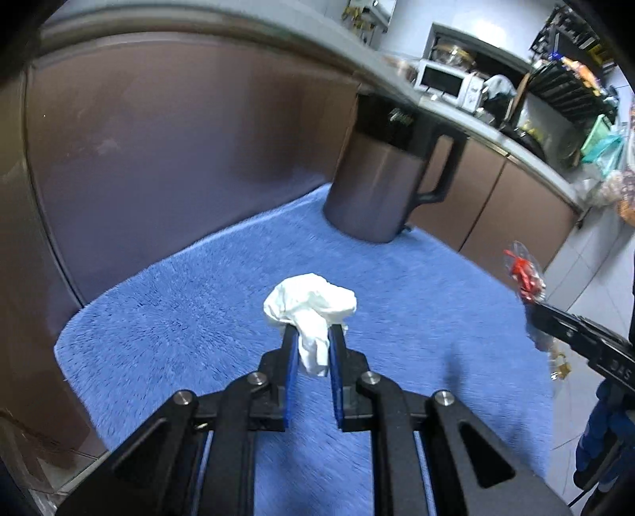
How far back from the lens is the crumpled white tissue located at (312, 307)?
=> 12.4 cm.
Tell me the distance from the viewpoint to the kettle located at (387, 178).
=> 34.2 cm.
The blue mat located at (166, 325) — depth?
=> 20.4 cm.
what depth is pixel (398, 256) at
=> 39.4 cm.
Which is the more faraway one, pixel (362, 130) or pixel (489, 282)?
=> Pixel (489, 282).
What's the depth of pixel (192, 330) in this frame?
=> 21.0 cm.
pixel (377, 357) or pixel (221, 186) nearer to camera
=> Pixel (377, 357).
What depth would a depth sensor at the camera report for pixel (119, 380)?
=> 14.6 cm.
